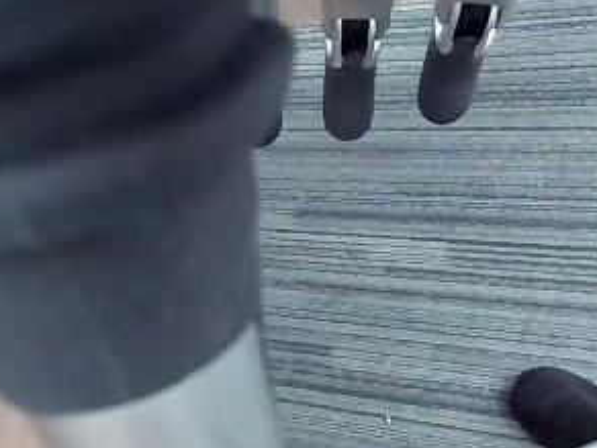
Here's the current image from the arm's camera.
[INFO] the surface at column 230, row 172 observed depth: 0.065 m
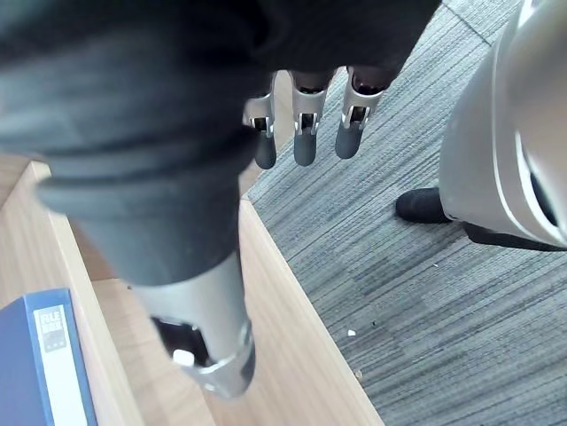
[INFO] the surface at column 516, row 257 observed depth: 0.471 m
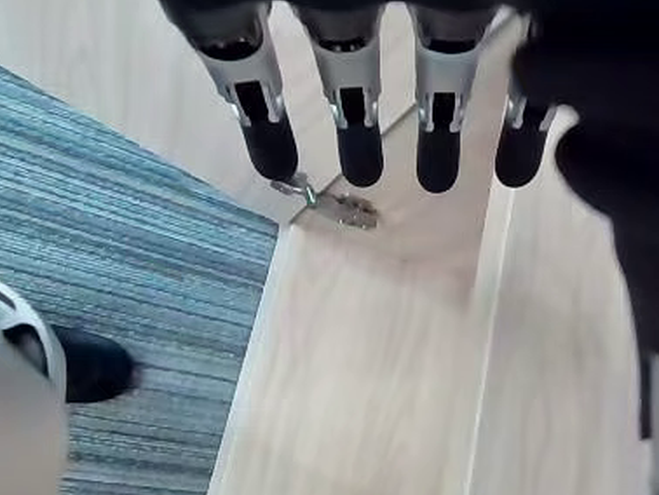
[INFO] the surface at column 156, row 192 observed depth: 0.631 m
